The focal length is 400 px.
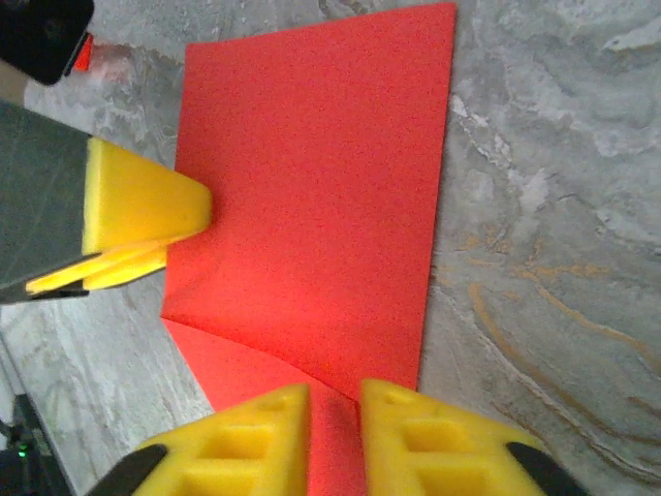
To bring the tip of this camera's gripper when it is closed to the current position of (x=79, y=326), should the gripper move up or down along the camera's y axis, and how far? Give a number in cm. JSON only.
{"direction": "down", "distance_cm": 2.6}

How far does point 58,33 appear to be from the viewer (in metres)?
0.163

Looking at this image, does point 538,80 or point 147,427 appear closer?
point 538,80

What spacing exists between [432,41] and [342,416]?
0.114m

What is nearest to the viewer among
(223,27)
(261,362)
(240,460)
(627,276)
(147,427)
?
(240,460)

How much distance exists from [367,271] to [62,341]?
0.343 meters

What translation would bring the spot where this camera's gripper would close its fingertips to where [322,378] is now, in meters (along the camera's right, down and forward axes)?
(-0.004, 0.007, 0.038)

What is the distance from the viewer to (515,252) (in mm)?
97

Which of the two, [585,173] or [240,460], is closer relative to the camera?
[240,460]

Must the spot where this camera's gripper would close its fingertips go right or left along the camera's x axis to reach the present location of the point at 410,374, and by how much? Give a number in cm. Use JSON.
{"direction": "right", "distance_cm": 2.1}

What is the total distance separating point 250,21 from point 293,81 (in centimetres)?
5.4

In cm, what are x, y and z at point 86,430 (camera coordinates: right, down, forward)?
(-18.5, 13.7, 30.0)

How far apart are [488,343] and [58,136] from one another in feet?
0.434

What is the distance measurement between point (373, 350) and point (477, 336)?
0.104ft

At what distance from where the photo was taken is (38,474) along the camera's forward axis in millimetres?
348

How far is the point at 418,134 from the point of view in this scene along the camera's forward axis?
114mm

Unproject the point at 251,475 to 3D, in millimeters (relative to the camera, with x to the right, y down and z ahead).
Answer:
(-12, 33, 58)

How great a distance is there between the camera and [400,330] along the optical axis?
11.5 centimetres

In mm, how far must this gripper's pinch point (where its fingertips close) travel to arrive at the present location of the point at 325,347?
38

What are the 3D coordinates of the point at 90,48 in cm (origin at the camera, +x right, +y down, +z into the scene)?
(-19.3, -16.0, 31.9)

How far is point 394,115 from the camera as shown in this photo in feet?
0.388

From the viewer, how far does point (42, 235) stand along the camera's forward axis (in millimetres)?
115

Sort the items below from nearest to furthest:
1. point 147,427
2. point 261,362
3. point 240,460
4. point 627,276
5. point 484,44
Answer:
1. point 240,460
2. point 627,276
3. point 484,44
4. point 261,362
5. point 147,427

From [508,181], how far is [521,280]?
0.024 metres

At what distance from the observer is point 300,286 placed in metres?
0.138

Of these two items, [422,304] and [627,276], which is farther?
[422,304]

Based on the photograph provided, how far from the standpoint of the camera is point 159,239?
0.427ft
